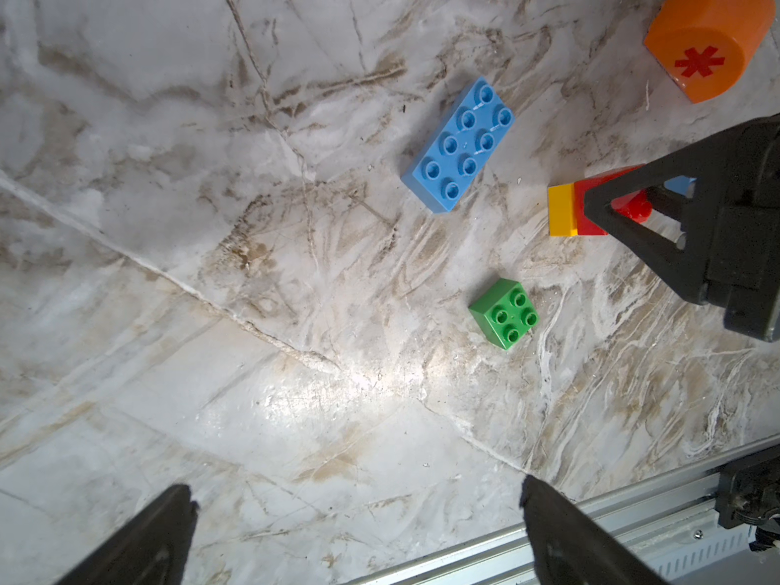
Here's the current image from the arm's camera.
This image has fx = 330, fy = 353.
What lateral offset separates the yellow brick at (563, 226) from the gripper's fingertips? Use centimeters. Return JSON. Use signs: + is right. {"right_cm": 13.9}
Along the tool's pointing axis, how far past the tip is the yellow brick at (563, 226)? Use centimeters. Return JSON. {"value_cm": 16.3}
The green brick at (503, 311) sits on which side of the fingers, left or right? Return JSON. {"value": "right"}
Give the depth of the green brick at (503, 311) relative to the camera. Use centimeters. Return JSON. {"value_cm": 21.5}
